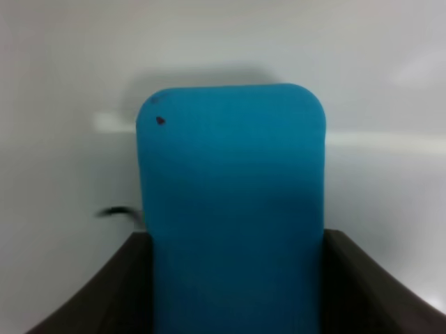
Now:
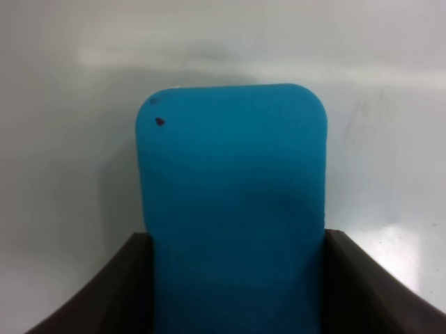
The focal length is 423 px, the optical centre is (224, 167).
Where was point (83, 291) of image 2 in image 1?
on the gripper
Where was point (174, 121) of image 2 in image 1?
moved
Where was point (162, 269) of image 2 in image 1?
moved
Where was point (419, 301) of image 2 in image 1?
on the gripper
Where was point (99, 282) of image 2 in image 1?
on the gripper
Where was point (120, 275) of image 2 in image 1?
on the gripper
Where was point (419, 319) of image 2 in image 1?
on the gripper
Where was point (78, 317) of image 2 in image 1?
on the gripper
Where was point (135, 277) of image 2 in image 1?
on the gripper
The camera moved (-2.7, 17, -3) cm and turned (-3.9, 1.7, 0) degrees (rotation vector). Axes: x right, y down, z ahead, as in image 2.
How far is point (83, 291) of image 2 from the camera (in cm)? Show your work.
Match in image 1: it moves with the camera, so can't triangulate
Estimated depth ~ 8.7 cm
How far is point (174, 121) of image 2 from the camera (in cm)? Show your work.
Match in image 1: it moved, so can't triangulate
Estimated depth ~ 12.0 cm
